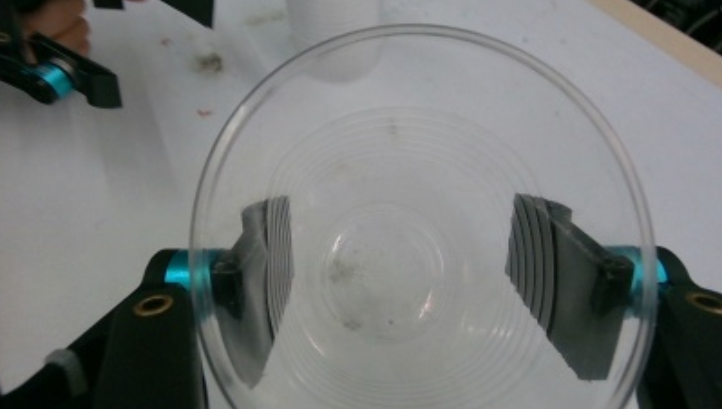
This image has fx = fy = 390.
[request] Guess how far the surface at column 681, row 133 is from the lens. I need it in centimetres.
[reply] 28.0 centimetres
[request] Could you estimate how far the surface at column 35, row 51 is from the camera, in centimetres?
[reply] 18.9 centimetres
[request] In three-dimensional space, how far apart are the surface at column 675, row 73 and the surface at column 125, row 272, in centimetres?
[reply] 42.3 centimetres
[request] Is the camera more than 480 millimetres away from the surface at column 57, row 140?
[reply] No
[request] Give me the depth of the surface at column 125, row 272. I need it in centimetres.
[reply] 22.1 centimetres
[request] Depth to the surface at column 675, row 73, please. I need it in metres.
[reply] 0.315 metres
